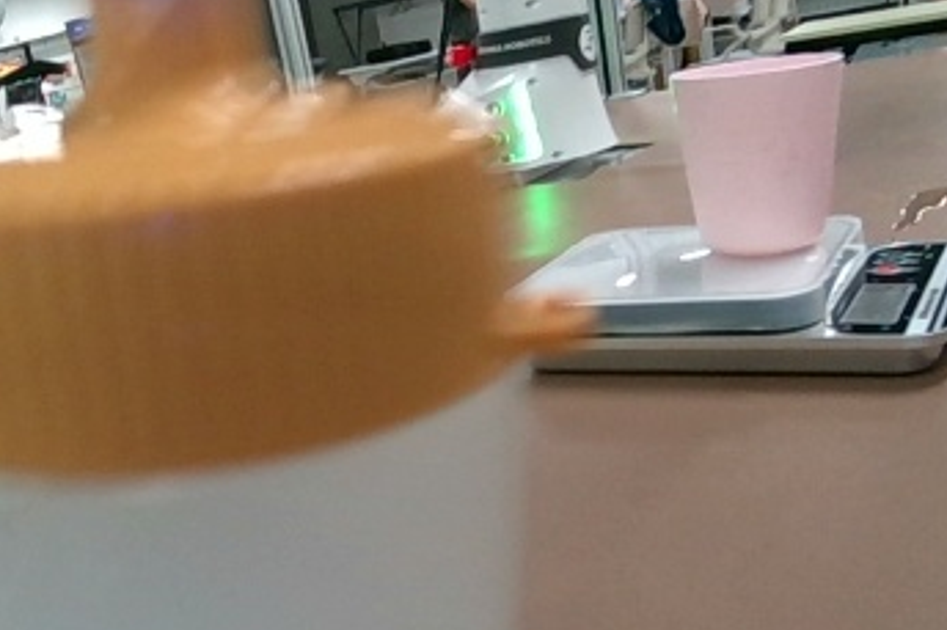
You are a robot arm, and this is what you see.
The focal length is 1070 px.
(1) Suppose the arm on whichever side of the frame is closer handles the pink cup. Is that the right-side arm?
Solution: Yes.
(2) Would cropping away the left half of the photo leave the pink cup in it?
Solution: Yes.
